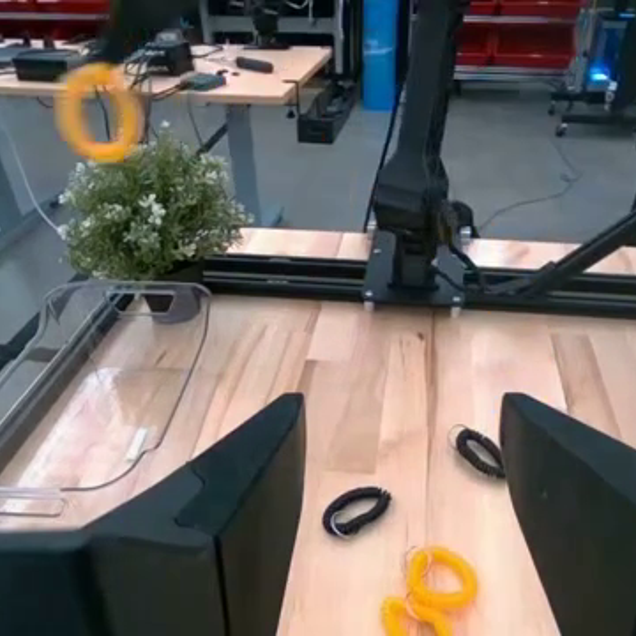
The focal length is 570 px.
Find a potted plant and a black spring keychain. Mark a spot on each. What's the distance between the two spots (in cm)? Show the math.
Potted plant: pixel (163, 219), depth: about 58.4 cm
Black spring keychain: pixel (340, 529), depth: about 46.5 cm
Gap in the image plane: about 32.9 cm
Depth gap = 58.4 - 46.5 = 11.9 cm
Distance = sqrt(gap in the image plane^2 + depth gap^2) = sqrt(32.9^2 + 11.9^2) = 35.0 cm
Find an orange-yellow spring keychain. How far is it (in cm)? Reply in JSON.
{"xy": [426, 603], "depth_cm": 41.4}
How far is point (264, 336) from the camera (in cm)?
67.9
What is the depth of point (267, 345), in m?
0.67
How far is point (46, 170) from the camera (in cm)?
316.2
